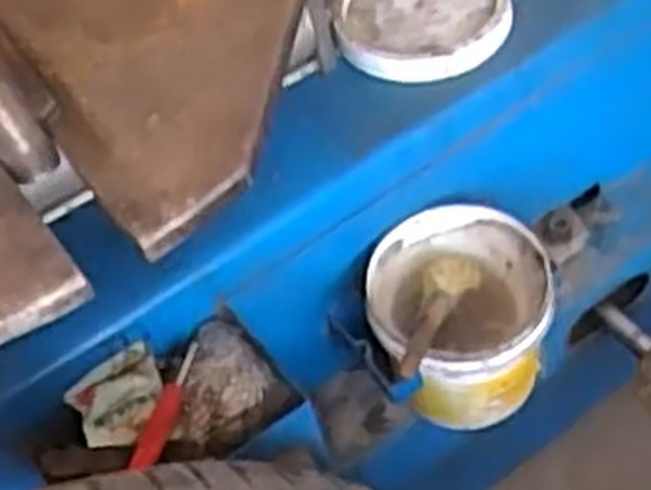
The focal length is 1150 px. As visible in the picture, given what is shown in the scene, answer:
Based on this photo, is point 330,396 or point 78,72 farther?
point 330,396

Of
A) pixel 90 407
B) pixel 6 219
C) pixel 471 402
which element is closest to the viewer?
pixel 6 219

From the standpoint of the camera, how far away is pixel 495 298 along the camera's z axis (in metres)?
0.79

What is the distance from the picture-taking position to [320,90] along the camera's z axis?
0.79m

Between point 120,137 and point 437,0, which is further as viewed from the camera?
point 437,0

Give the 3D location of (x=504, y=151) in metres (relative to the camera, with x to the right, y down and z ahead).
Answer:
(0.128, -0.067, 0.816)

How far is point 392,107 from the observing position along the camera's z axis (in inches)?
30.28

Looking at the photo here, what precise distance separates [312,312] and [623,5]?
1.033 feet

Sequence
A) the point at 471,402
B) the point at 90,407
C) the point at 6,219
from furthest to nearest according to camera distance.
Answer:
the point at 471,402, the point at 90,407, the point at 6,219

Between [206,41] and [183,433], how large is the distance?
25.4 cm

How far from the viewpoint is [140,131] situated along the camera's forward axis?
523 millimetres

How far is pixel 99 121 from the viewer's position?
532 millimetres

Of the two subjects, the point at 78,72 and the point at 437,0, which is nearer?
the point at 78,72

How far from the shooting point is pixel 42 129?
53.3cm

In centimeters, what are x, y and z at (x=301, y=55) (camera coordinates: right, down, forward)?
(-1.4, -11.5, 70.2)

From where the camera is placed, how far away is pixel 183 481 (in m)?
0.55

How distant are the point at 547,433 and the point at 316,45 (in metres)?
0.57

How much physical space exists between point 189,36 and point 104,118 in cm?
5.8

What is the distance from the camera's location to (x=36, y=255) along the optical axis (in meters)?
0.49

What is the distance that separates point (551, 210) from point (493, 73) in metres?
0.15

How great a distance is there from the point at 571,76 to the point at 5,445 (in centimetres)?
45.6

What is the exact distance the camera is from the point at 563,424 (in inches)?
44.15

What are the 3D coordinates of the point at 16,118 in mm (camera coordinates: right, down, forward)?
(-139, -57, 530)
